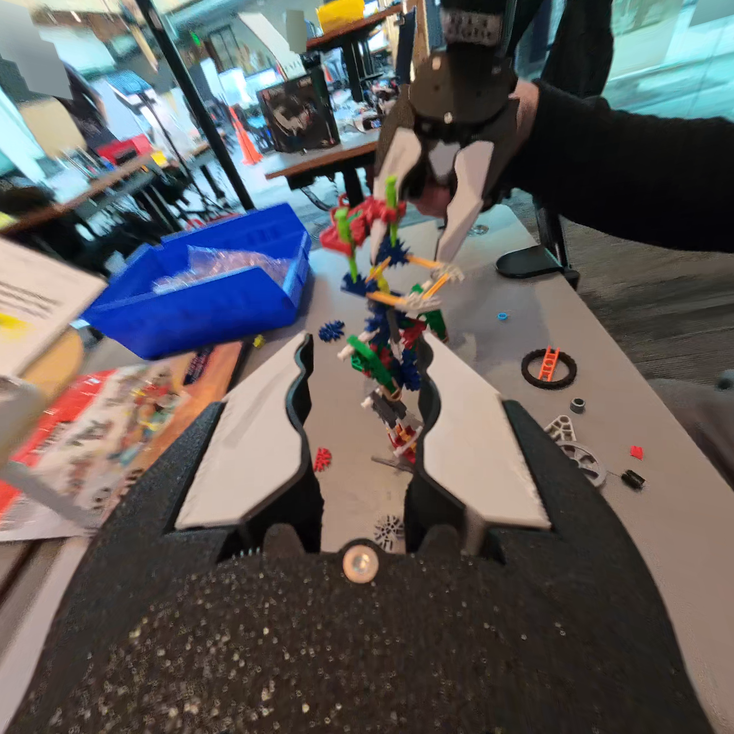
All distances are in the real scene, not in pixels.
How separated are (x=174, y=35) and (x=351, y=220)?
23.531 feet

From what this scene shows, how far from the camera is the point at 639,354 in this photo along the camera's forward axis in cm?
106.4

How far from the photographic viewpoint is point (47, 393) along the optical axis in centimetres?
19.2

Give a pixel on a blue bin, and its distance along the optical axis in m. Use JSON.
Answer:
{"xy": [198, 294], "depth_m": 0.396}

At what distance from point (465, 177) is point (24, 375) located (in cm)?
32.1

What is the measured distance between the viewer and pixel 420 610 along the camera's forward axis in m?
0.046

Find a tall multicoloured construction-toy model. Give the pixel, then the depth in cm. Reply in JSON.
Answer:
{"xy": [391, 349], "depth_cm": 22.4}

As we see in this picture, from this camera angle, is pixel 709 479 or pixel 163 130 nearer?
pixel 709 479

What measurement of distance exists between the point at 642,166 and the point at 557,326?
0.502ft

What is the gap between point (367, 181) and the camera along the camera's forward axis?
2.335 meters

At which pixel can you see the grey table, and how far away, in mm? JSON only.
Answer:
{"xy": [496, 349], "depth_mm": 321}

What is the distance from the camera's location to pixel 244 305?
414mm

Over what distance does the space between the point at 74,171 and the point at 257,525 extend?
3090 mm

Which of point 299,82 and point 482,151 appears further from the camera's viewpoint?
point 299,82

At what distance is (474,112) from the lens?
0.221 m

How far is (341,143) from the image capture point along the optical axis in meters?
1.417

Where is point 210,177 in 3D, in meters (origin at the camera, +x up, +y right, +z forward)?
(1.929, -1.593, 3.142)

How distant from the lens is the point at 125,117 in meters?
2.714

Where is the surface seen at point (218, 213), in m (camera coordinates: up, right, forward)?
(1.502, -1.457, 3.014)

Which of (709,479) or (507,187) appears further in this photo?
(507,187)
